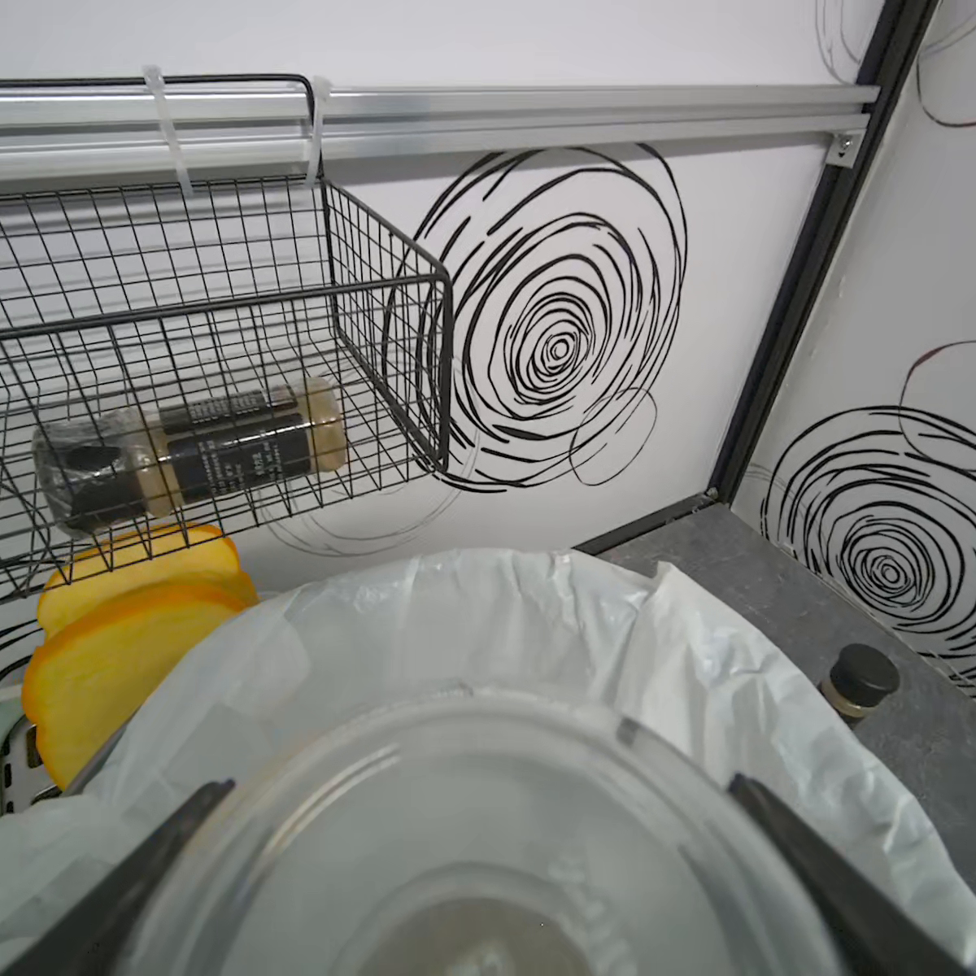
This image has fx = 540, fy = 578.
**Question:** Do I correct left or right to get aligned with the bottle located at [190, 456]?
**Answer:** left

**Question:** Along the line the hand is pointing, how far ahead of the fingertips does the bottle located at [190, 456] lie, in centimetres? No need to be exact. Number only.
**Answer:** 13

